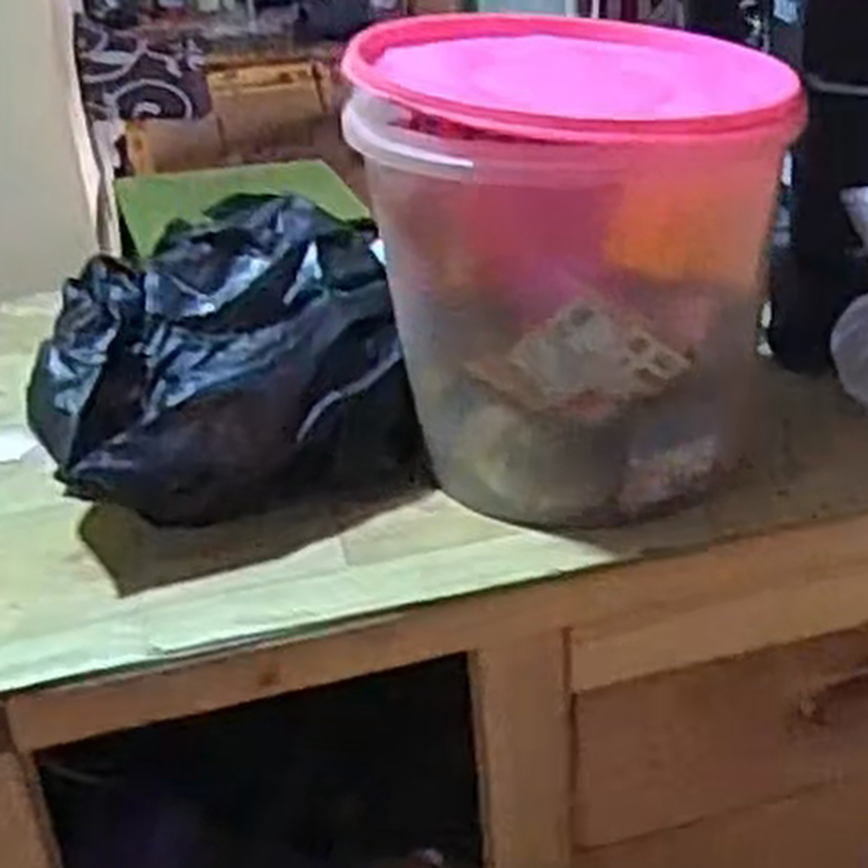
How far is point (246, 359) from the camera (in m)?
0.698
